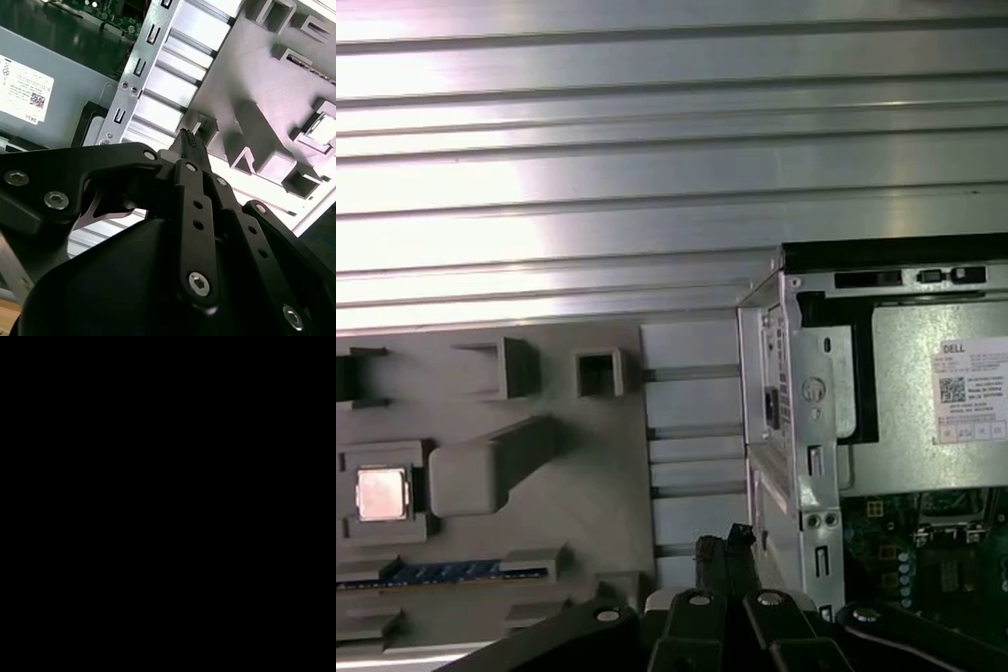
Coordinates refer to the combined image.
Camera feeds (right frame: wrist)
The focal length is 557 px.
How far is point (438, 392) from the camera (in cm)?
37.3
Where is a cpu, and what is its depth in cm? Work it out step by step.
Location: (384, 493)
Edges: (356, 495), (409, 495)
Size in pixels = 409 − 356 = 53 px
Physical size ≈ 3.4 cm
Distance = focal length × physical size / size in pixels = 557 × 3.4 / 53 = 35.7 cm
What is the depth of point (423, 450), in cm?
36.2
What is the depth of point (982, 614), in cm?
36.4
